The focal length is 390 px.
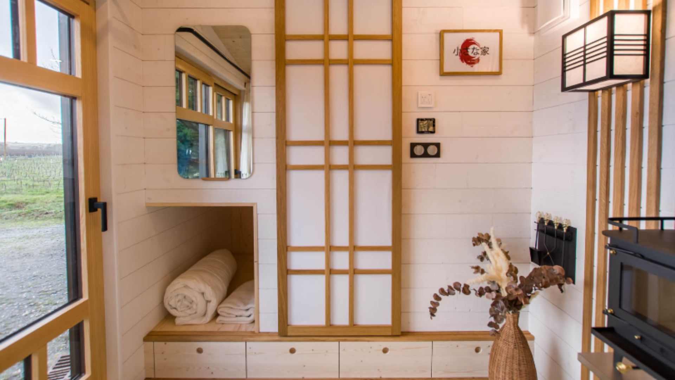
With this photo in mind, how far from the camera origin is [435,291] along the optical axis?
2.25 m

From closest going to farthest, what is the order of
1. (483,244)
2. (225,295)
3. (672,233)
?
1. (672,233)
2. (483,244)
3. (225,295)

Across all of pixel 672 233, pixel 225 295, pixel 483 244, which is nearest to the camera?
pixel 672 233

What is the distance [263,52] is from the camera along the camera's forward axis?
2.14 m

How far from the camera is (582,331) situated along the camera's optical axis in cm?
180

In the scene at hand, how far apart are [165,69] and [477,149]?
1789mm

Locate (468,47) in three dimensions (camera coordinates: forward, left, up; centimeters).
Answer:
(214, -72, 79)

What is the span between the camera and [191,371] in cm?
220

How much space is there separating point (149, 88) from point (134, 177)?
503 millimetres

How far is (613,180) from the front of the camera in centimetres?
161

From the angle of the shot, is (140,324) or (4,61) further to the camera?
(140,324)

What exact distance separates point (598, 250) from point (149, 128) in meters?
2.31

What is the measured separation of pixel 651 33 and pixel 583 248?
92cm

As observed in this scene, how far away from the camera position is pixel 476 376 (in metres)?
2.22

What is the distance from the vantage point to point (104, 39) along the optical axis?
179cm

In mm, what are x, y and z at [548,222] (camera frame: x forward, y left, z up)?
(2029, -1105, -170)

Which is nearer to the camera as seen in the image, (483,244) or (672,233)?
(672,233)

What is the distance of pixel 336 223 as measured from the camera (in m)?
2.17

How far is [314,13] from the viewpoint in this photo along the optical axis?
2.10 metres

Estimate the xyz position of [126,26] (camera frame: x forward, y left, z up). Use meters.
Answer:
(1.96, 1.06, 0.82)

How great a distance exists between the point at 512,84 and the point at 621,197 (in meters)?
0.89

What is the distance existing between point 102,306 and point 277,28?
1638mm

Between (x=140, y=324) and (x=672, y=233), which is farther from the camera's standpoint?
(x=140, y=324)
